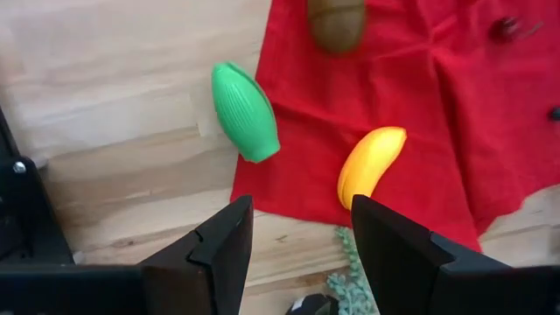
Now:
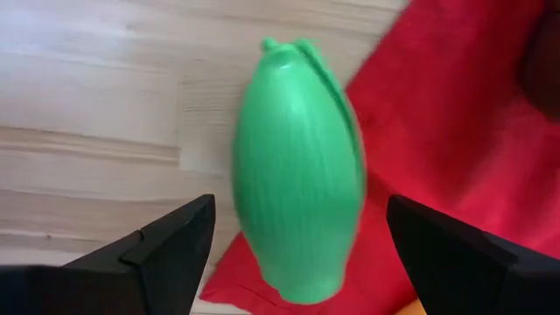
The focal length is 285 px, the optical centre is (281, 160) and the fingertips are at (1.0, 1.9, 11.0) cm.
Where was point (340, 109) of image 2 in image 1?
[251, 83]
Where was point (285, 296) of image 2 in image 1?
[256, 159]
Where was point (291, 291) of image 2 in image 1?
[255, 153]
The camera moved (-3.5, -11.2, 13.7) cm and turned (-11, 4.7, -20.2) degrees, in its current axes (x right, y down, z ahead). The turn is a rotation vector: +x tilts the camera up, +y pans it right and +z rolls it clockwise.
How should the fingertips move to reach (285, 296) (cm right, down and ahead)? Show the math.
Match in image 1: (256, 159)
Lens distortion: small
Without the rotation = (256, 159) rotated by (11, -4.7, 20.2) degrees = (244, 91)
Disparity in y = 91 − 296 = -205 px
Pixels from centre = 91 − 160 = -69 px
Depth = (focal length × move down − pixels from centre × move ahead) ÷ disparity = (285 × (-11.2) − (-69) × 13.7) ÷ (-205) = (-3192 − (-945.3)) ÷ (-205) = -2246.7 ÷ (-205) = 11.0 cm
Right of the camera = (x − centre x) × depth ÷ focal length = (285 − 281) × 11.0 ÷ 285 = 0.2 cm
Down from the camera = (y − centre y) × depth ÷ focal length = (296 − 160) × 11.0 ÷ 285 = 5.2 cm
Offset = (right, down, depth) − fingertips = (0.2, 5.2, 11.0) − (1.0, 1.9, 11.0) = (-0.8, 3.3, 0.0) cm
If I closed now, would that point be between the fingertips? no
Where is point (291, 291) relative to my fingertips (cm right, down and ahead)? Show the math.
Match in image 1: (255, 153)
Lens distortion: small
Without the rotation = (255, 153) rotated by (11, -4.7, 20.2) degrees = (245, 85)
Disparity in y = 85 − 291 = -206 px
Pixels from centre = 85 − 160 = -75 px
Depth = (focal length × move down − pixels from centre × move ahead) ÷ disparity = (285 × (-11.2) − (-75) × 13.7) ÷ (-206) = (-3192 − (-1027.5)) ÷ (-206) = -2164.5 ÷ (-206) = 10.5 cm
Right of the camera = (x − centre x) × depth ÷ focal length = (291 − 281) × 10.5 ÷ 285 = 0.4 cm
Down from the camera = (y − centre y) × depth ÷ focal length = (291 − 160) × 10.5 ÷ 285 = 4.8 cm
Offset = (right, down, depth) − fingertips = (0.4, 4.8, 10.5) − (1.0, 1.9, 11.0) = (-0.6, 2.9, -0.5) cm
If I closed now, would that point be between the fingertips? no
